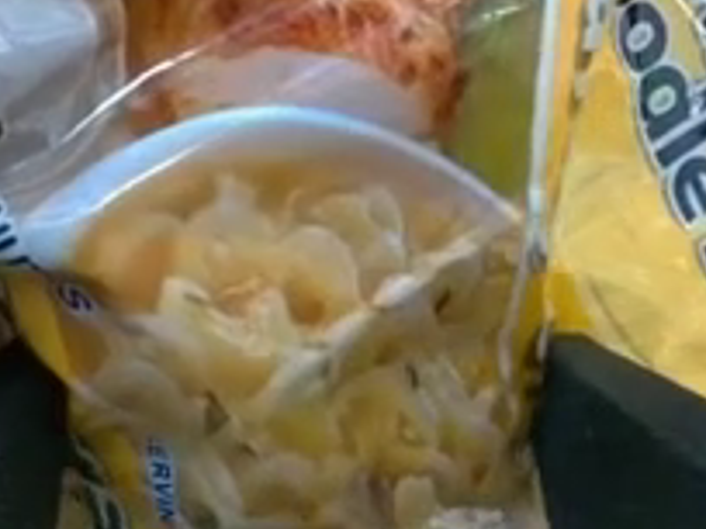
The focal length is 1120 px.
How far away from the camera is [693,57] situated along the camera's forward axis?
11.3 cm

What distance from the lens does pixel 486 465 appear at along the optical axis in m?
0.10

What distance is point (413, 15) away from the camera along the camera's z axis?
84mm

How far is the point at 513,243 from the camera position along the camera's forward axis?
0.301 feet

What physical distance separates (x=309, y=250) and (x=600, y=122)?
0.127ft

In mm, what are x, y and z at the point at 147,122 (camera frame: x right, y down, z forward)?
(-15, -10, 79)

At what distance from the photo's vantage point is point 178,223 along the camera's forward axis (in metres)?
0.08

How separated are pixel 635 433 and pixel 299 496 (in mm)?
26

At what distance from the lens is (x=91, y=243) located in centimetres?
7.7

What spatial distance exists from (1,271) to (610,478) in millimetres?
50

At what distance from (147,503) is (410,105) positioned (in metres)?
0.04

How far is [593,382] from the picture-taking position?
0.10 m

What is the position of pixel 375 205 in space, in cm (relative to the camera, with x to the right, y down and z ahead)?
(0.1, -0.4, 8.4)

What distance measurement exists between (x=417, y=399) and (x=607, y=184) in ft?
0.11

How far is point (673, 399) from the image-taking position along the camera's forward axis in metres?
0.09

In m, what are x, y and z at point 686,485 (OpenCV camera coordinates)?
(0.023, 0.015, 0.082)

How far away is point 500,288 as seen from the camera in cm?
9.3
